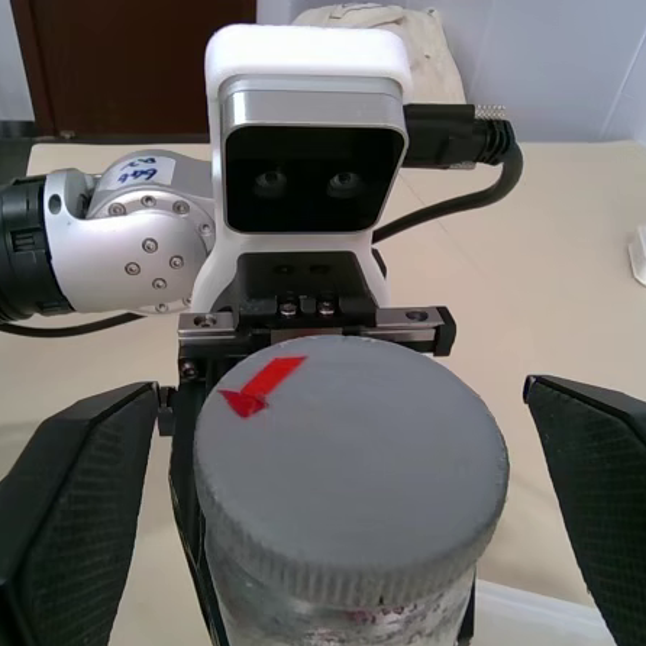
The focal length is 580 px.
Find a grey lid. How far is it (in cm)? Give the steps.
Position in the image: (357, 493)
Edges: (196, 471), (507, 471)
Size in the image = 507 − 196 = 311 px
Real size ≈ 4.3 cm
Depth = focal length × real size ÷ size in the image = 580 × 4.3 ÷ 311 = 8.0 cm
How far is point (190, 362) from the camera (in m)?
0.149
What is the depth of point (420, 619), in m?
0.077
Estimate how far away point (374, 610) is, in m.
0.071
